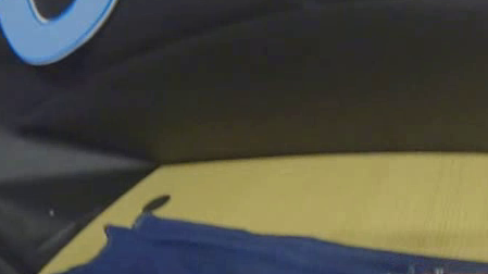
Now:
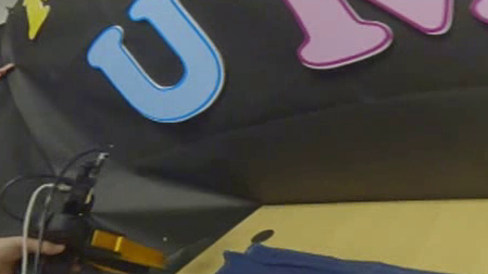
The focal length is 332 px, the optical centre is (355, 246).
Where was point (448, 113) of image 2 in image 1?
[424, 28]
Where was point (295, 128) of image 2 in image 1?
[199, 51]
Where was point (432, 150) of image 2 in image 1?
[389, 78]
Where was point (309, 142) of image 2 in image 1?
[216, 70]
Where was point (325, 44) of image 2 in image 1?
out of view
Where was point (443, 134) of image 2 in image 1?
[411, 56]
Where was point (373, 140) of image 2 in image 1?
[306, 63]
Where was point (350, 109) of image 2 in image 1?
[281, 18]
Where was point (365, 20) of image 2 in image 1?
out of view
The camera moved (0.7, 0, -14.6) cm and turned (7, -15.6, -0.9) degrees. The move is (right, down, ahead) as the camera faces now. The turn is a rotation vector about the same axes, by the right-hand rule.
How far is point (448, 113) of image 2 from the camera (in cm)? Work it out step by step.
Match in image 1: (424, 28)
Lens distortion: too large to triangulate
Depth ≈ 35.7 cm
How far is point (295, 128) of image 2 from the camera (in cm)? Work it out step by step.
Match in image 1: (199, 51)
Lens distortion: too large to triangulate
Depth ≈ 45.3 cm
